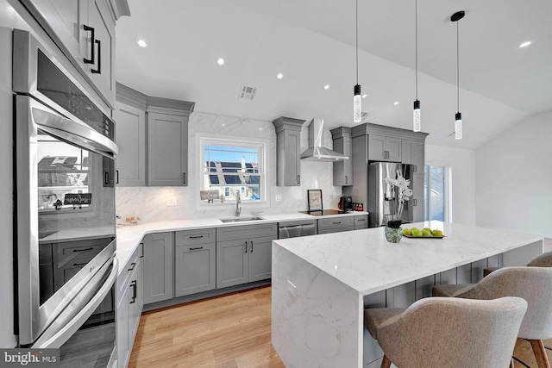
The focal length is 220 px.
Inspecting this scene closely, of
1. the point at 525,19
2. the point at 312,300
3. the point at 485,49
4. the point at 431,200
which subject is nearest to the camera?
the point at 312,300

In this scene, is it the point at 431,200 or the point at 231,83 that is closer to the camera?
the point at 231,83

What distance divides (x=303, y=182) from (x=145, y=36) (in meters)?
3.10

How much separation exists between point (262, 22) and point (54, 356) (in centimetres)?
291

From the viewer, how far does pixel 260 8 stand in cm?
225

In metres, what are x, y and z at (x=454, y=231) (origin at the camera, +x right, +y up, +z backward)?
(1.88, -0.50, -2.30)

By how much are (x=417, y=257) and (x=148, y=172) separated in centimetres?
291

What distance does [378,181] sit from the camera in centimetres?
400

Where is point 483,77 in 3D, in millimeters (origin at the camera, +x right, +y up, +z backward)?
(3585, 1849, -3766)

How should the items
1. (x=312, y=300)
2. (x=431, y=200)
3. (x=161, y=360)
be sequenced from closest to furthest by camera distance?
1. (x=312, y=300)
2. (x=161, y=360)
3. (x=431, y=200)

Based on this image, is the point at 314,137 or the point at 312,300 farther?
the point at 314,137

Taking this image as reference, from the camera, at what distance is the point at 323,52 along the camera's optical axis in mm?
2863

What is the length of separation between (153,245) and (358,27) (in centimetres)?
347

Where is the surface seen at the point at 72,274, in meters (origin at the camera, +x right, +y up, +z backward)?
(-0.71, -0.31, -0.76)

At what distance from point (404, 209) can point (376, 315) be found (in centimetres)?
366

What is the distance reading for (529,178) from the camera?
569 centimetres

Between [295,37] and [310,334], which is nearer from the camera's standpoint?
[310,334]

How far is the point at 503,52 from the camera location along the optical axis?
10.3 ft

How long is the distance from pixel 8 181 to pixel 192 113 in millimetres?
3104

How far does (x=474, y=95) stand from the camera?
14.6 ft

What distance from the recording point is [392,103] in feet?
13.3

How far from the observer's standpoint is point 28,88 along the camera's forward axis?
1.71 feet

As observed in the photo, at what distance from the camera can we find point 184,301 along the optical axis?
8.97ft
